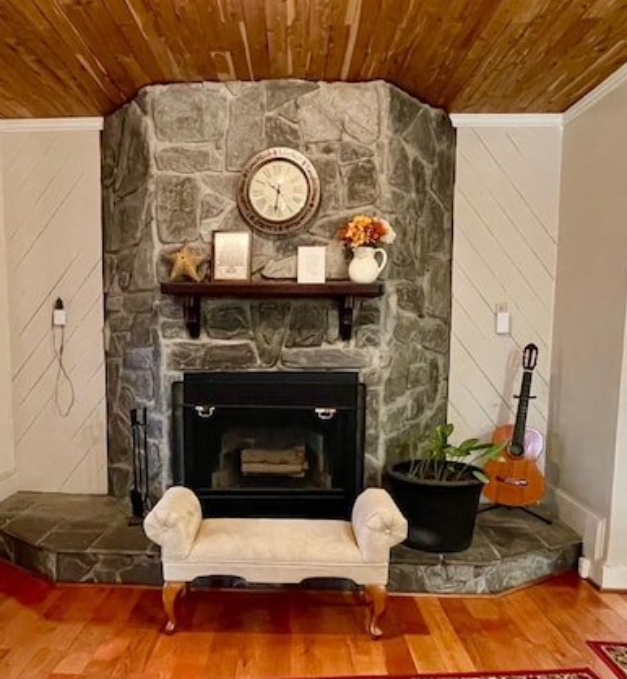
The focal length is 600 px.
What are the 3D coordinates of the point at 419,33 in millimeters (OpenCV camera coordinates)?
(470, -1343, 2908)

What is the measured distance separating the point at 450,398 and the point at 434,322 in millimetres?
515

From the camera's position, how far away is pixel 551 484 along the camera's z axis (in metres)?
3.84

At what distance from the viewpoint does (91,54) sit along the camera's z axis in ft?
10.0

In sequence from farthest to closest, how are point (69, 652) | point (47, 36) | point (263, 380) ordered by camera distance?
1. point (263, 380)
2. point (47, 36)
3. point (69, 652)

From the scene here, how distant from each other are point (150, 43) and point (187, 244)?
0.99 meters

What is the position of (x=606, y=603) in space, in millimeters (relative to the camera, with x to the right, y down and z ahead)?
(1466, 1328, 2938)

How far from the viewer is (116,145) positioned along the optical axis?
3.77m

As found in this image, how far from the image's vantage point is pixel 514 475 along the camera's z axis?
3574 mm

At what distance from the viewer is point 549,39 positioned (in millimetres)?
2963

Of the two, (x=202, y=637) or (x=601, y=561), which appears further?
(x=601, y=561)

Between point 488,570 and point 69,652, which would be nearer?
point 69,652

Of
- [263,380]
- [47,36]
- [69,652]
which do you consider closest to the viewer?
[69,652]

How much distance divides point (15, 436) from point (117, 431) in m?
0.75

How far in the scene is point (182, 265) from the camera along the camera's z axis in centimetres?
333

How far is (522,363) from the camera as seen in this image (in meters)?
3.90

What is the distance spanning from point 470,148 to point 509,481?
207cm

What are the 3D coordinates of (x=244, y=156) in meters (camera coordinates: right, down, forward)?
(-0.39, -0.99, 3.50)

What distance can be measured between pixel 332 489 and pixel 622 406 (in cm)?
157

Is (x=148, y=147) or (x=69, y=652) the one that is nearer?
(x=69, y=652)

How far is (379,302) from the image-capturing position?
3499 mm

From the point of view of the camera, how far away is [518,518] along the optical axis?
3.62 metres

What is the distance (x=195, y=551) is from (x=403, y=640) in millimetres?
990
